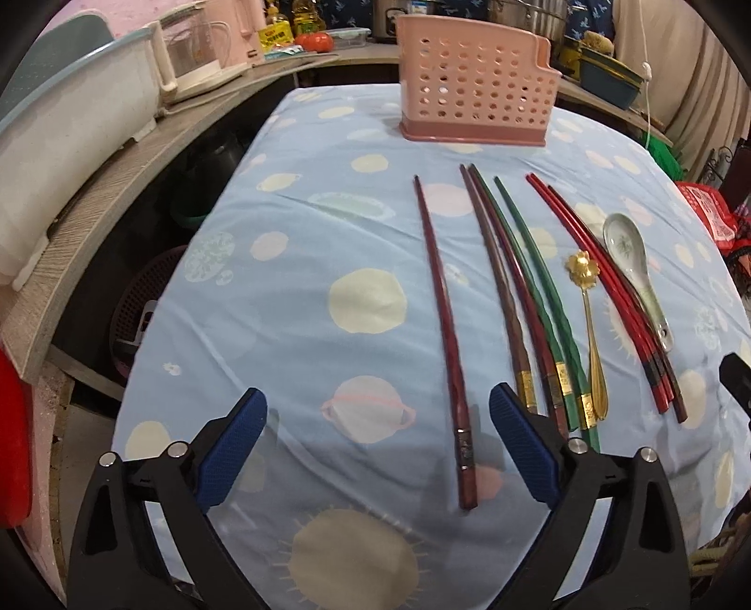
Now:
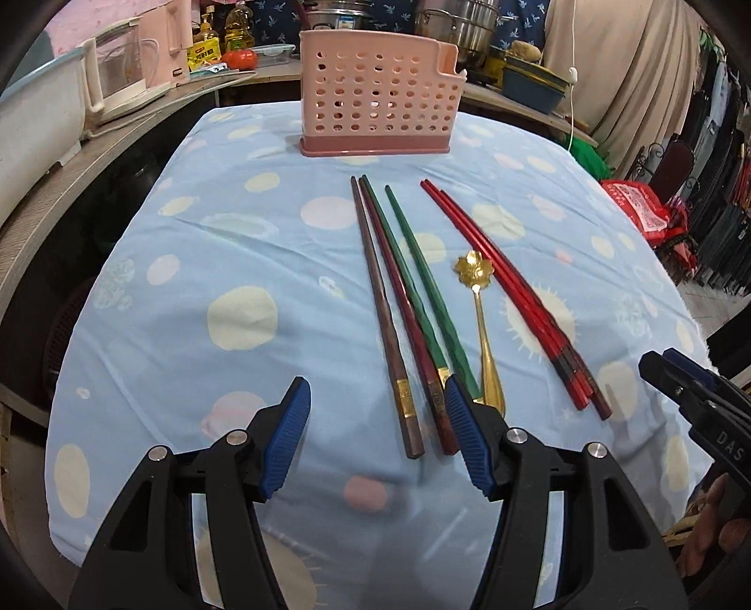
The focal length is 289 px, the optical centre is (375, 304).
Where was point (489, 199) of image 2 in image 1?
[587, 198]
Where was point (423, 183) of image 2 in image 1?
[528, 177]
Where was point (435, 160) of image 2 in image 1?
[535, 154]
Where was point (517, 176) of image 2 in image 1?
[609, 176]
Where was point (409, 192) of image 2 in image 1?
[518, 185]
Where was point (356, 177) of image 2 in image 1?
[464, 165]
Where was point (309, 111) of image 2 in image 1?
[412, 95]
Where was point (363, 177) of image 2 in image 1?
[471, 166]
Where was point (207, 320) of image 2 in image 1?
[328, 301]
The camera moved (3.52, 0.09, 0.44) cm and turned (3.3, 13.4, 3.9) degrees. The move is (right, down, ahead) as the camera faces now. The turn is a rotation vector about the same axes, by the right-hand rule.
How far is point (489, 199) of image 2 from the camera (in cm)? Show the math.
Match in image 1: (587, 198)
Lens distortion: too large to triangulate
Depth by eye ≈ 26.4 cm
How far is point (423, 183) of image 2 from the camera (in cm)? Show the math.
Match in image 1: (528, 177)
Lens distortion: too large to triangulate
Depth by eye ≈ 26.1 cm
